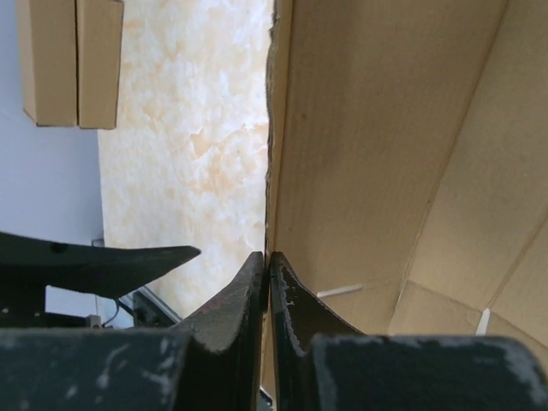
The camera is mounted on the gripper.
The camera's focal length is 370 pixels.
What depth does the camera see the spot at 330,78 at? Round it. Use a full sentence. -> Looking through the camera, the spot at 330,78 is about 15 centimetres away.
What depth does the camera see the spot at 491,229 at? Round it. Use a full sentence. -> Looking through the camera, the spot at 491,229 is about 21 centimetres away.
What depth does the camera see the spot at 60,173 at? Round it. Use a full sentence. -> Looking through the camera, the spot at 60,173 is about 66 centimetres away.
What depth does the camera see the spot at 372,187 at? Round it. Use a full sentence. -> Looking through the camera, the spot at 372,187 is about 19 centimetres away.
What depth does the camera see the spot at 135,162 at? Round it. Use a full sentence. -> Looking through the camera, the spot at 135,162 is about 54 centimetres away.
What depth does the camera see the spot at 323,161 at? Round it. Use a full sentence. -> Looking through the camera, the spot at 323,161 is about 16 centimetres away.
